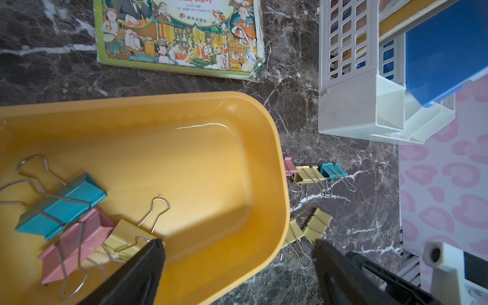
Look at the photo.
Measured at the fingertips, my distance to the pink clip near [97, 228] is 12.6 cm.
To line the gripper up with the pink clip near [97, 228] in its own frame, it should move 11.7 cm to the left and 2.9 cm down.
